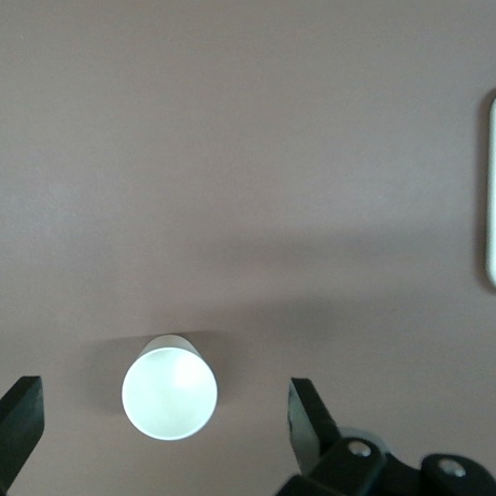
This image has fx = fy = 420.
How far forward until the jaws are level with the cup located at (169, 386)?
6.5 in.
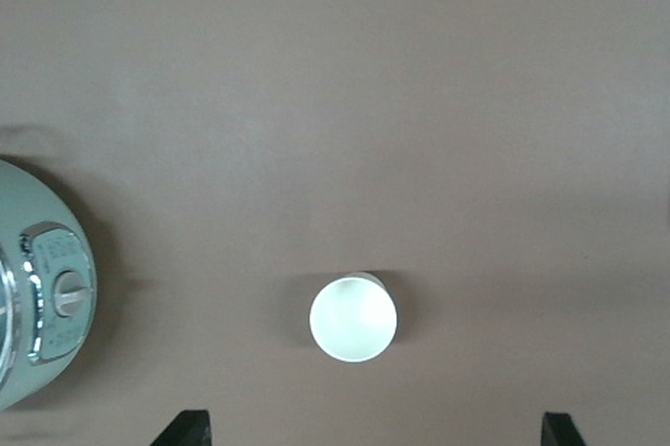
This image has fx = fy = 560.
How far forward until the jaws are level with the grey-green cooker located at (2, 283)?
10.6 in.
